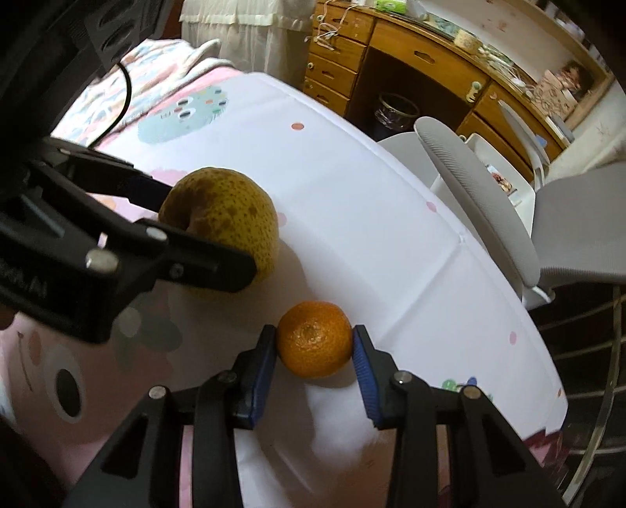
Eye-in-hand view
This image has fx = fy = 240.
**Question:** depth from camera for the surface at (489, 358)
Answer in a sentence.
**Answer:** The z-distance from the camera to the surface at (489, 358) is 15 centimeters.

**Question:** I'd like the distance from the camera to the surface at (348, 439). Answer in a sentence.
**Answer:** The range from the camera to the surface at (348, 439) is 12 centimeters.

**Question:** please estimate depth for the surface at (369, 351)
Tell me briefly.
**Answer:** The camera depth at the surface at (369, 351) is 9 centimeters.

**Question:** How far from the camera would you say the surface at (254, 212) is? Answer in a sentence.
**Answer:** From the look of it, the surface at (254, 212) is 10 centimeters from the camera.

